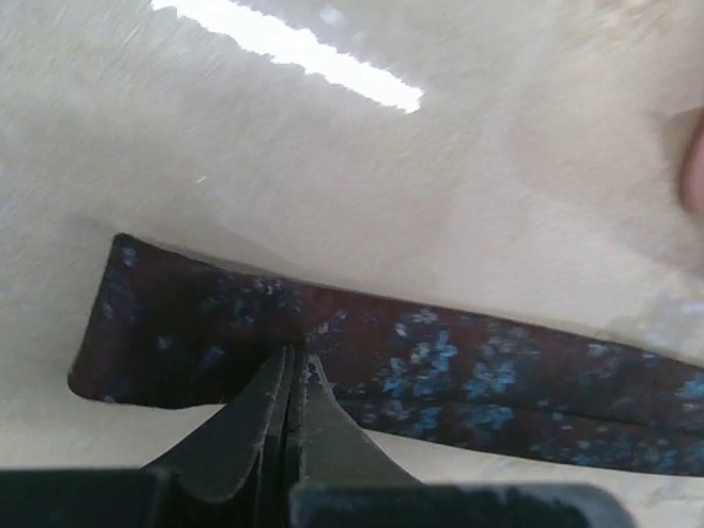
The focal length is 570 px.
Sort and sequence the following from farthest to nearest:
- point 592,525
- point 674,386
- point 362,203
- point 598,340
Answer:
point 674,386, point 598,340, point 362,203, point 592,525

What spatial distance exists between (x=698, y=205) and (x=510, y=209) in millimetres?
82

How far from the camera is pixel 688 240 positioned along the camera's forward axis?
0.236 metres

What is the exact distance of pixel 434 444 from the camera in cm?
21.3

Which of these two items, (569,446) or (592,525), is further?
(569,446)

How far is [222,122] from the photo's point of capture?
140mm

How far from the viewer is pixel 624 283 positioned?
0.228 m

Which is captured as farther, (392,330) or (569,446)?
(569,446)

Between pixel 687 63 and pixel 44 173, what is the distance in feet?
0.680

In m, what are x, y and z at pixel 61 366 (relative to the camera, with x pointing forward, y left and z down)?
(0.143, 0.076, 0.027)

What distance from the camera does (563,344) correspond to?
0.211 metres

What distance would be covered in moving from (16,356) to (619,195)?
20.0cm

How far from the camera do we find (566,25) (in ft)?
0.572

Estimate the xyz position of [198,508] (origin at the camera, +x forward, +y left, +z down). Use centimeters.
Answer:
(3.9, 1.1, 1.7)

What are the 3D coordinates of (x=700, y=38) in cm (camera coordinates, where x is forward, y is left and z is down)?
(20.0, -12.0, -7.8)

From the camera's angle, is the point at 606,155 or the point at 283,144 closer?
the point at 283,144

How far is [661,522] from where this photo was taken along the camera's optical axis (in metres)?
0.312

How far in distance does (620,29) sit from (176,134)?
0.144 metres

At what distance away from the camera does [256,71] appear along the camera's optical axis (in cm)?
13.9

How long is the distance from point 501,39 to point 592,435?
0.167m

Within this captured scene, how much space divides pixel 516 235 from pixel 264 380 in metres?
0.111

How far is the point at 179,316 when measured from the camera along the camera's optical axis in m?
0.143

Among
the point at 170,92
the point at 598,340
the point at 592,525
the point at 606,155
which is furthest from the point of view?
the point at 598,340
